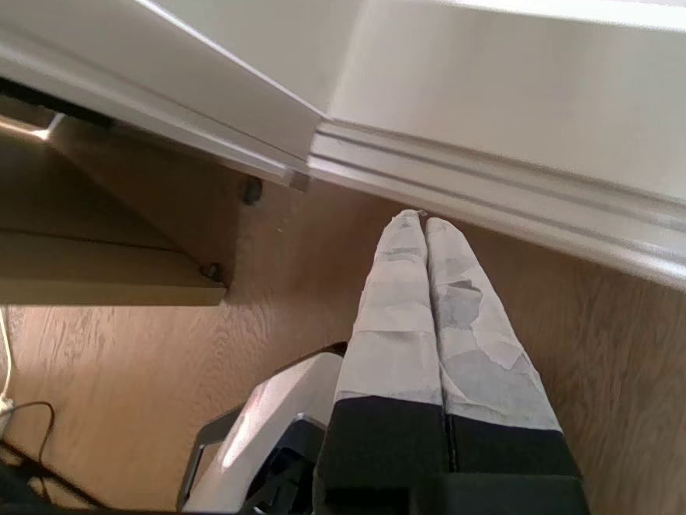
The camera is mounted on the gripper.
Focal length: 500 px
Comparing pixel x=207, y=433 and pixel x=609, y=213, the more distant object is pixel x=207, y=433.
Comparing pixel x=81, y=461 and the floor near x=653, y=405, the more distant object is pixel x=81, y=461.
Comparing pixel x=624, y=79 and pixel x=333, y=88, the more distant object is pixel x=333, y=88.
Comparing pixel x=55, y=74 and pixel x=495, y=40, the more distant object is pixel x=495, y=40.
Measured point to point, pixel x=207, y=433 and the floor near x=653, y=405 are 688 millimetres apart.
